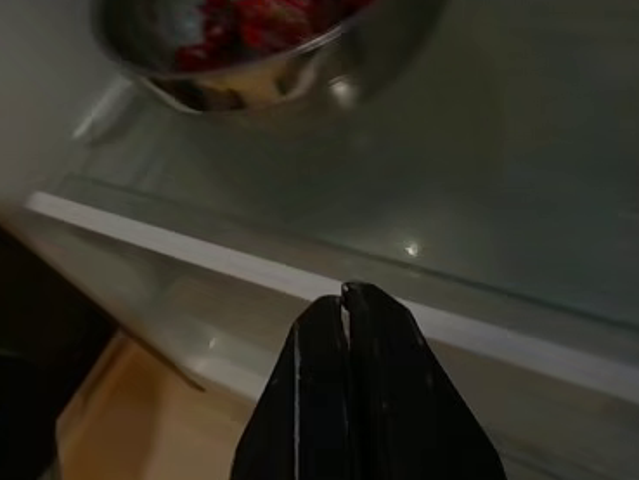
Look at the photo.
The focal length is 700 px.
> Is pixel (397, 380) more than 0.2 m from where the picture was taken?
No
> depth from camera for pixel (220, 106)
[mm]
292 mm
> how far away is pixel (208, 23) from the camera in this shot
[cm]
35.0 cm
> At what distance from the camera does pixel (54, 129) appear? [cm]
39.8 cm
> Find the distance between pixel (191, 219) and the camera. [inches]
13.8 in
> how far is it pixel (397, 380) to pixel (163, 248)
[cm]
26.7 cm
